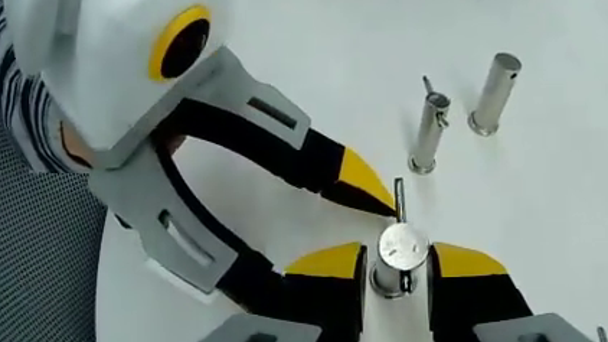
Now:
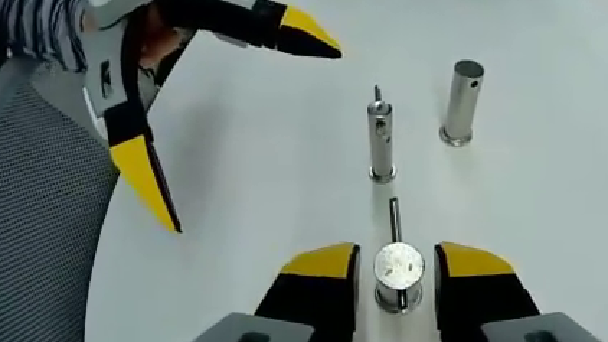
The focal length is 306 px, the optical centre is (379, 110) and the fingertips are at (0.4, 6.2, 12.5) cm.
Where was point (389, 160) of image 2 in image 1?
[433, 150]
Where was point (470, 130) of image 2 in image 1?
[498, 120]
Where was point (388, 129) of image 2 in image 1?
[445, 119]
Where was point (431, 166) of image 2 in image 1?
[464, 155]
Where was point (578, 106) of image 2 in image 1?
[580, 97]
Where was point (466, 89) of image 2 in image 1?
[503, 81]
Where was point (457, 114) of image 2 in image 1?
[489, 105]
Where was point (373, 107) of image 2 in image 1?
[432, 98]
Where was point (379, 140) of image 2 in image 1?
[436, 130]
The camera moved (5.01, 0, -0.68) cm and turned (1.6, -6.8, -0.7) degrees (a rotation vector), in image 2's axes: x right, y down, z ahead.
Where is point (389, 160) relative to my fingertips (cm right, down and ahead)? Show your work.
Match in image 1: (433, 150)
Lens distortion: small
With the camera's turn undone = (433, 150) rotated by (-1.6, 6.8, 0.7) degrees = (471, 161)
Parallax in x = 471 - 389 = 82 px
Pixels from centre = 471 - 379 = 92 px
Depth = (focal length * move right - pixels from centre * move ahead) / parallax = (306 * 5.01 - 92 * (-0.68)) / 82 = (1533.06 - (-62.56)) / 82 = 1595.62 / 82 = 19.5 cm
Right of the camera = (x - centre x) * depth / focal length = (389 - 379) * 19.5 / 306 = 0.6 cm
Down from the camera = (y - centre y) * depth / focal length = (160 - 110) * 19.5 / 306 = 3.2 cm
Offset = (right, down, depth) - fingertips = (0.6, 3.2, 19.5) - (0.4, 6.2, 12.5) = (0.2, -3.0, 7.0) cm
Between the fingers? no
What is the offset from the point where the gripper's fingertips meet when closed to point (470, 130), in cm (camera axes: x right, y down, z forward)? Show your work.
Match in image 1: (498, 120)
Lens distortion: small
With the camera's turn undone = (498, 120) rotated by (-1.6, 6.8, 0.7) degrees = (542, 131)
Parallax in x = 542 - 470 = 72 px
Pixels from centre = 542 - 379 = 163 px
Depth = (focal length * move right - pixels from centre * move ahead) / parallax = (306 * 5.01 - 163 * (-0.68)) / 72 = (1533.06 - (-110.84)) / 72 = 1643.9 / 72 = 22.8 cm
Right of the camera: about 7.0 cm
Down from the camera: about 1.5 cm
Offset = (right, down, depth) - fingertips = (7.0, 1.5, 22.8) - (0.4, 6.2, 12.5) = (6.6, -4.7, 10.3) cm
Between the fingers? no
